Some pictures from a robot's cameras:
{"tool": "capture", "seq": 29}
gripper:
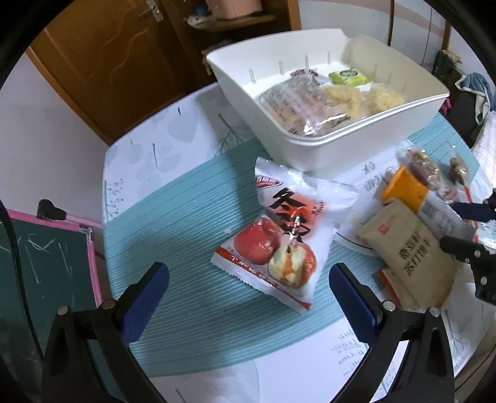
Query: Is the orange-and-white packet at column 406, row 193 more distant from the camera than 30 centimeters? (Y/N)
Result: N.
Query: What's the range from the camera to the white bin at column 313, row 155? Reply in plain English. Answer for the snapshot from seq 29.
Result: The estimated depth of the white bin at column 313, row 155 from the camera is 12.9 centimeters.
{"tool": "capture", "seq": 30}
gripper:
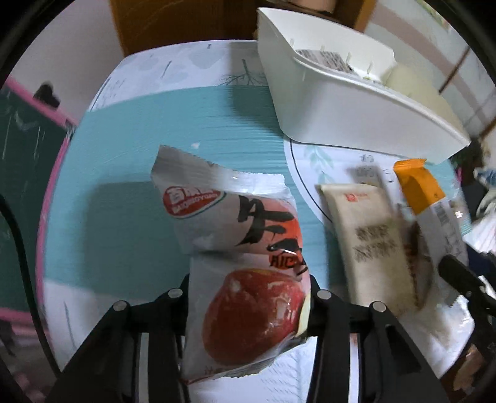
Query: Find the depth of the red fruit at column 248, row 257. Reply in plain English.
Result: The z-distance from the camera to the red fruit at column 248, row 257 is 7.9 centimeters.
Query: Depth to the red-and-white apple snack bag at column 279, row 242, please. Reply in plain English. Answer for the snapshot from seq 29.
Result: The estimated depth of the red-and-white apple snack bag at column 279, row 242 from the camera is 13.2 centimeters.
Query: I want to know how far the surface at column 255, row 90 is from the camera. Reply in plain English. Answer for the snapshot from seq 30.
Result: The range from the camera to the surface at column 255, row 90 is 20.3 centimeters.
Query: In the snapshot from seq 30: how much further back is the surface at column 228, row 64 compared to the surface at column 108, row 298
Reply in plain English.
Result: Compared with the surface at column 108, row 298, the surface at column 228, row 64 is farther from the lens by 10.9 centimeters.
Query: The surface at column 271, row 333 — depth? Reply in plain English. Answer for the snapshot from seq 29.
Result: The distance between the lens and the surface at column 271, row 333 is 14.9 centimeters.
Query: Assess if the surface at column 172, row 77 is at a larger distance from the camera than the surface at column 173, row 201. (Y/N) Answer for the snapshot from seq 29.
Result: Y.
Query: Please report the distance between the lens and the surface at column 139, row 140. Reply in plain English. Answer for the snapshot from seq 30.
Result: The z-distance from the camera to the surface at column 139, row 140 is 16.7 centimeters.
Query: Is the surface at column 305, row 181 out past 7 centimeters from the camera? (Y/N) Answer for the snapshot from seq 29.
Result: Y.
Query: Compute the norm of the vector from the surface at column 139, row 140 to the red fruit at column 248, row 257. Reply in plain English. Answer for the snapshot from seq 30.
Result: The distance separating the surface at column 139, row 140 and the red fruit at column 248, row 257 is roughly 17.1 centimeters.
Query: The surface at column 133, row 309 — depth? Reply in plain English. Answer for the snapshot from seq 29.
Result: From the lens, the surface at column 133, row 309 is about 6.4 centimeters away.
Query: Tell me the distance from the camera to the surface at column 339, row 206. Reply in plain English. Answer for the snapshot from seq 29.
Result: By my estimate, the surface at column 339, row 206 is 13.3 centimeters from the camera.
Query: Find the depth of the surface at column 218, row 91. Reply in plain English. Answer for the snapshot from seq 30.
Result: The surface at column 218, row 91 sits 19.8 centimeters from the camera.
